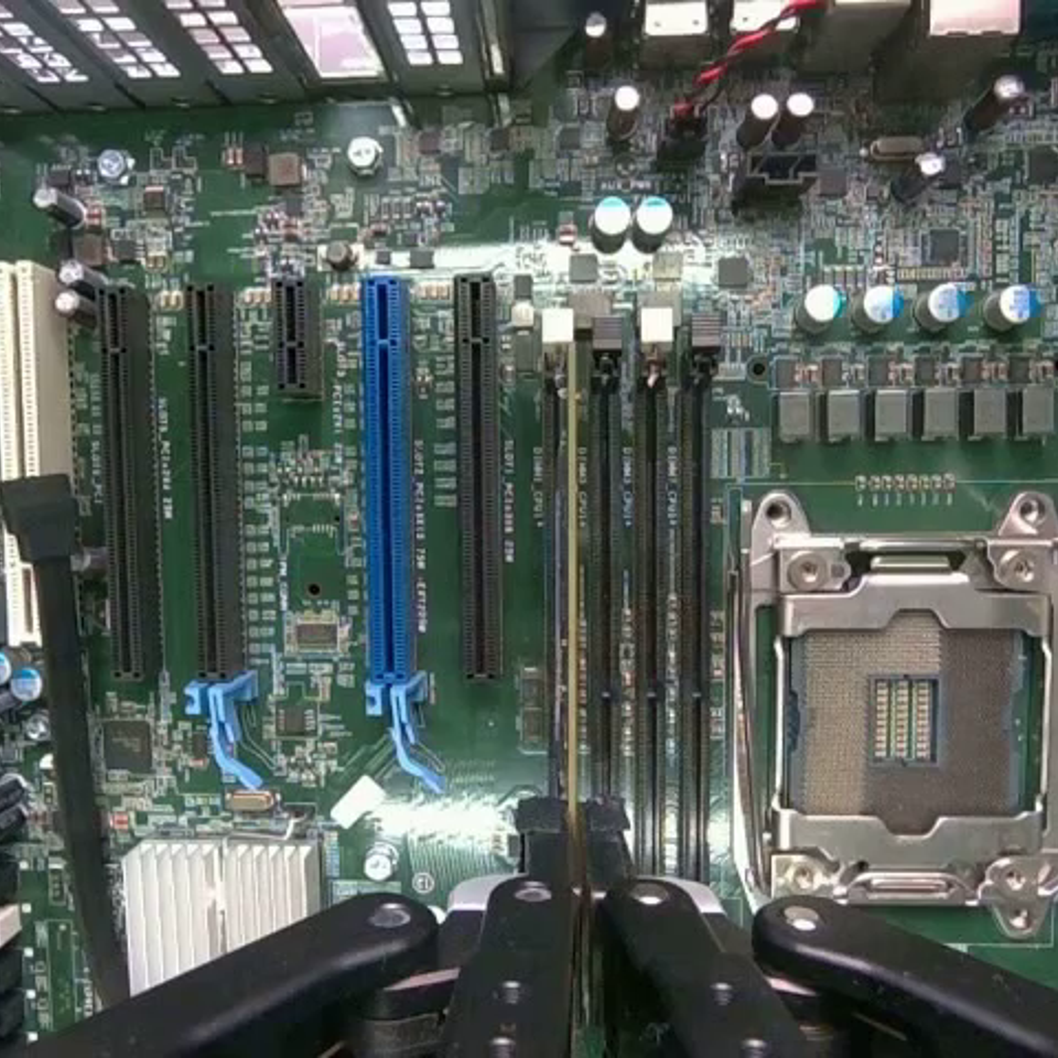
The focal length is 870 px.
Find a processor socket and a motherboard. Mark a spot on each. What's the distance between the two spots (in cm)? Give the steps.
Processor socket: pixel (904, 748), depth ≈ 19.5 cm
Motherboard: pixel (563, 439), depth ≈ 19.5 cm
Offset across the image ≈ 10.4 cm
Depth offset = 19.5 - 19.5 = 0.0 cm
Distance = sqrt(offset across the image^2 + depth offset^2) = sqrt(10.4^2 + 0.0^2) = 10.4 cm
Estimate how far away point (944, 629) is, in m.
0.193
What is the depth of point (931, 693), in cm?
19.5
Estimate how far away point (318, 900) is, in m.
0.205
